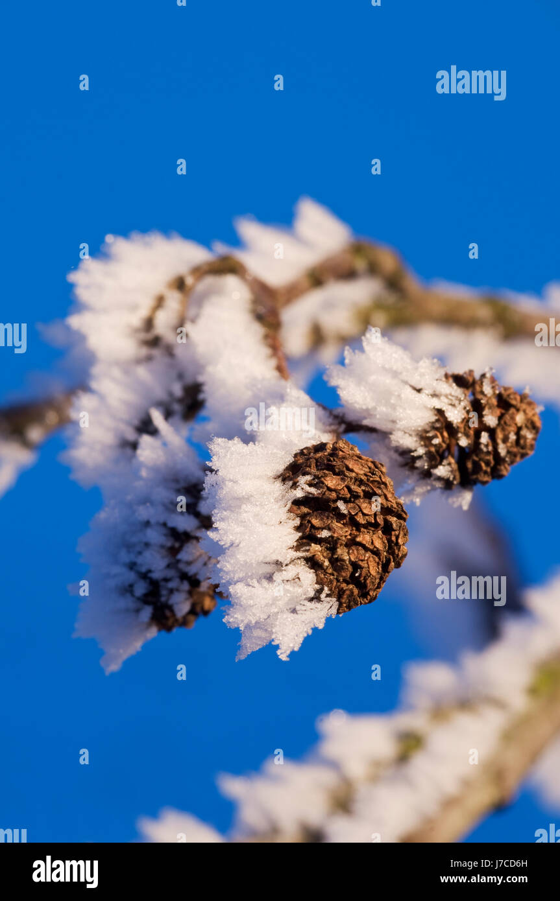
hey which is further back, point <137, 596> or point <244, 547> Point <137, 596> lies farther out.
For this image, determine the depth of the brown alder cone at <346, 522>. It's 9.5 cm away.
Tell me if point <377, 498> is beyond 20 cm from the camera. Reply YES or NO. NO
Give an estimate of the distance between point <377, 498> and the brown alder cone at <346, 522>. My estimate is 0.4 cm.
